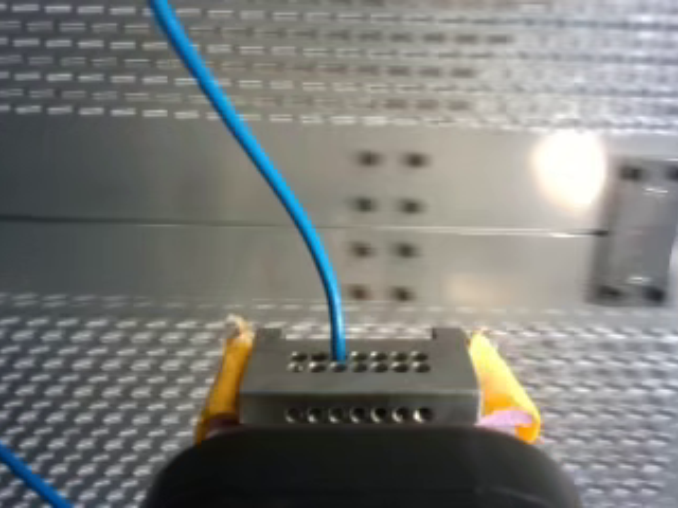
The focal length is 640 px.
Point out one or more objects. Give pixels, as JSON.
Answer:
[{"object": "grey connector", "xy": [359, 379]}]

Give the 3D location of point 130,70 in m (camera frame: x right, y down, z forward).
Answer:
(-0.130, -0.114, 0.404)

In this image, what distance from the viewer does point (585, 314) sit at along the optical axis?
43.5cm

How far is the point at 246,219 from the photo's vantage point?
42.3 cm

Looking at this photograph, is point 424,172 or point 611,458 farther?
point 611,458

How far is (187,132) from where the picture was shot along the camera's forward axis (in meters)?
0.412

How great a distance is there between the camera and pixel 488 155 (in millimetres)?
413

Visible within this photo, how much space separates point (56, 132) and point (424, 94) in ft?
0.772

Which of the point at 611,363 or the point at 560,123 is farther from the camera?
the point at 611,363

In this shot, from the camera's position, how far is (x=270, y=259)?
0.428 m

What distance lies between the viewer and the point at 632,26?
0.396 m

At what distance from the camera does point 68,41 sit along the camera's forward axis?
0.401 meters

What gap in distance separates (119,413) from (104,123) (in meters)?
0.200

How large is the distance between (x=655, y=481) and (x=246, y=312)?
32.2 cm

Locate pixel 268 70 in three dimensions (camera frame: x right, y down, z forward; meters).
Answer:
(-0.044, -0.115, 0.404)

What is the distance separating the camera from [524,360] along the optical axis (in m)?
0.442

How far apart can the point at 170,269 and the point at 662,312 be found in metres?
0.335
